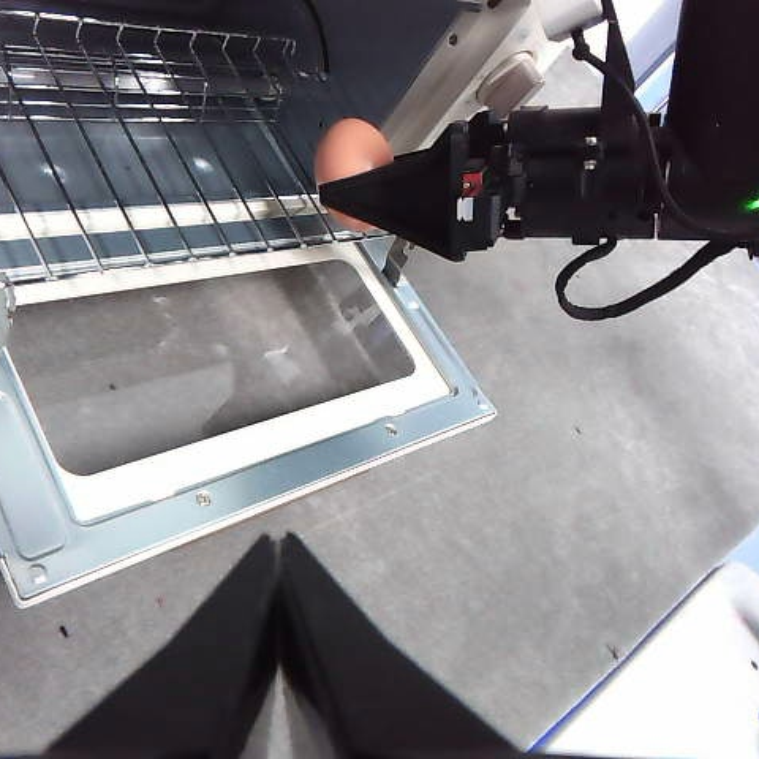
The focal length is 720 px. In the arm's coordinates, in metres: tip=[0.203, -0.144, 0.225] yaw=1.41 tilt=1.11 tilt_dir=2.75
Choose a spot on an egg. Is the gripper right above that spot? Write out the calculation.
Egg: at (354, 154)
Spot straight below the gripper: below the image
Error right in the image ≈ 0.079 m
Error up in the image ≈ 0.286 m
Image right, in the arm's axes = (cos(yaw), sin(yaw)) = (cos(1.41), sin(1.41)) = (0.160, 0.987)
Image up, in the arm's axes = (-sin(yaw), cos(yaw)) = (-0.987, 0.160)
Move = error right × image right + error up × image up = 0.079 × (0.160, 0.987) + 0.286 × (-0.987, 0.160) = (-0.270, 0.124) m
Target = tip + move = (0.203, -0.144) + (-0.270, 0.124) = (-0.067, -0.020) m
Length of the move = √((-0.270)² + 0.124²) = 0.297 m
Lined up (within 0.02 m)? 0.297 ≥ 0.02, so no
